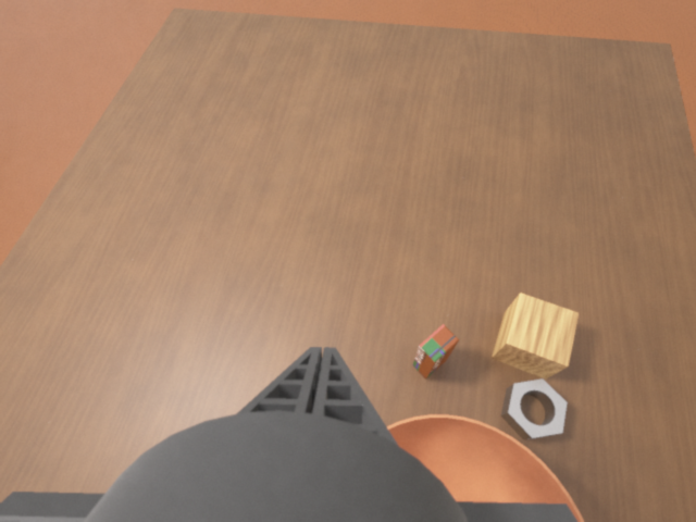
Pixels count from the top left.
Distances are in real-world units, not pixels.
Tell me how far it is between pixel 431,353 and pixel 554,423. 11 cm
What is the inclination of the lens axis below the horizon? 62°
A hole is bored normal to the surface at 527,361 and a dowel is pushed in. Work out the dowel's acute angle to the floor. 0°
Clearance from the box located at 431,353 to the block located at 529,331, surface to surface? 4 cm
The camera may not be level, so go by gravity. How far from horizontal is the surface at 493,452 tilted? 66°
